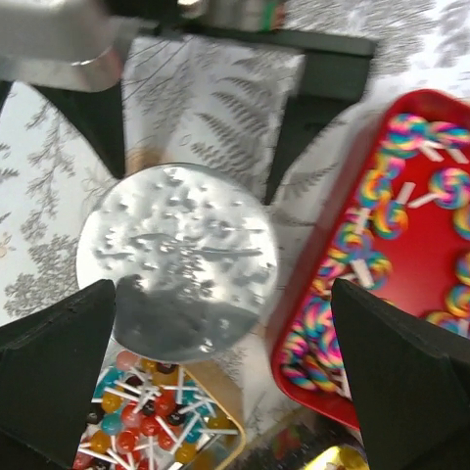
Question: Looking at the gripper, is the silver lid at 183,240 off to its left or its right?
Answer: left

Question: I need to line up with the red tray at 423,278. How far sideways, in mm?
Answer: 133 mm to the right

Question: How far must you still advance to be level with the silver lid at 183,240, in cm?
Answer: 2 cm

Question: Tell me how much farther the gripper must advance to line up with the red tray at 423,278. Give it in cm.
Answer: 6 cm

